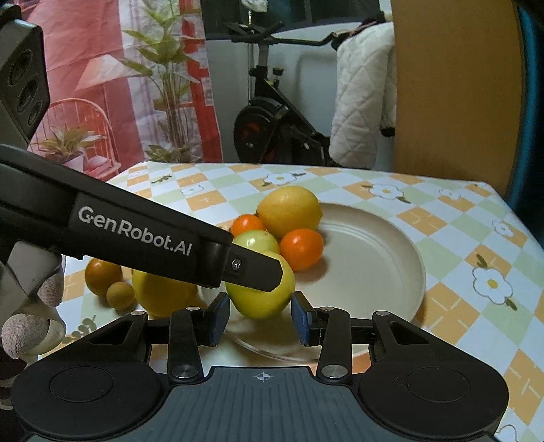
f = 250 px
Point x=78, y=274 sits 0.264 meters from the camera.
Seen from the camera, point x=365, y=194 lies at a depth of 0.348 meters.
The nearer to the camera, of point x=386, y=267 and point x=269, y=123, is point x=386, y=267.
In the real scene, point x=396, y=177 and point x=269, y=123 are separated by 0.920 meters, point to point.
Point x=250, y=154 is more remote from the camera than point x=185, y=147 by 0.331 meters.
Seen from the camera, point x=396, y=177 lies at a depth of 0.398 meters.
